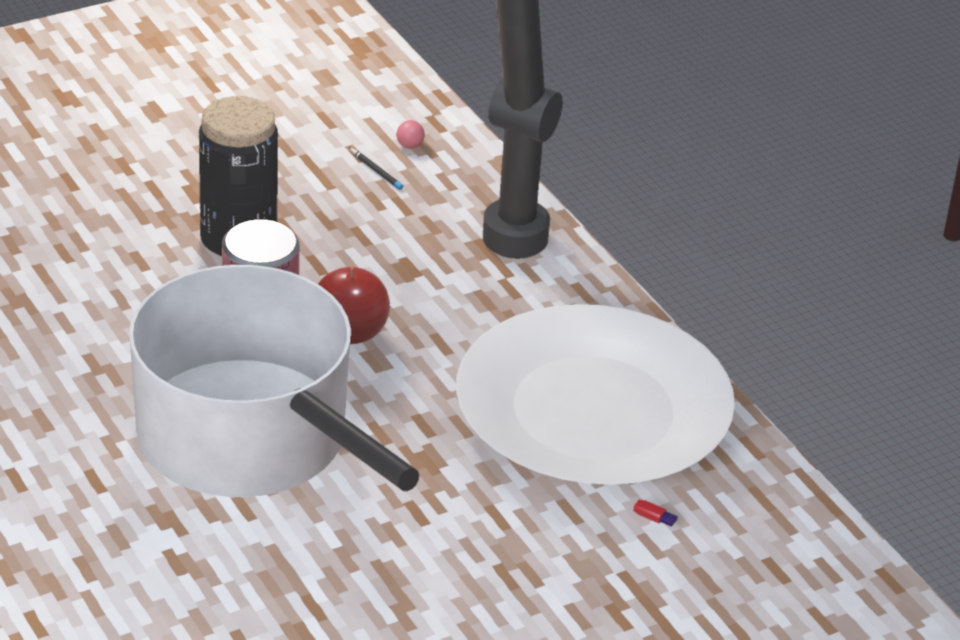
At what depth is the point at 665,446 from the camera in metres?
2.44

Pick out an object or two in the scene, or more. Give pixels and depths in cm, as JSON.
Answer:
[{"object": "ball", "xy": [410, 134], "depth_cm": 278.8}, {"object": "plug", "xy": [654, 512], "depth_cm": 236.2}]

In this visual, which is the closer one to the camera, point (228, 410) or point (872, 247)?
point (228, 410)

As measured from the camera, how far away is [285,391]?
8.120 ft

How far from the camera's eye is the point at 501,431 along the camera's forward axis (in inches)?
95.80

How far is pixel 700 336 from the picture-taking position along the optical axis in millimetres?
3817

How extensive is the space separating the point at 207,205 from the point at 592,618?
627 mm

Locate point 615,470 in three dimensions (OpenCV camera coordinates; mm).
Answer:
(125, 139, 2401)

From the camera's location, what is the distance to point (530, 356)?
253.0 centimetres

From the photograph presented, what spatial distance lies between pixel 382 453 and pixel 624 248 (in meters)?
1.81

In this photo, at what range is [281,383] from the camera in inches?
97.80

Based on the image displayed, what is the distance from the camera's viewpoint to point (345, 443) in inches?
88.29

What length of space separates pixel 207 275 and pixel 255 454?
0.20 meters

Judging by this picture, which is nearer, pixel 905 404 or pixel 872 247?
pixel 905 404

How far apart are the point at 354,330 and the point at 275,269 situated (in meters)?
0.11

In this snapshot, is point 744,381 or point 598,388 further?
point 744,381

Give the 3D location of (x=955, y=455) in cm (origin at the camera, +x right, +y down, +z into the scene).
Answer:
(66.4, 18.9, 364.0)

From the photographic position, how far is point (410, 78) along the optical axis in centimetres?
291.7
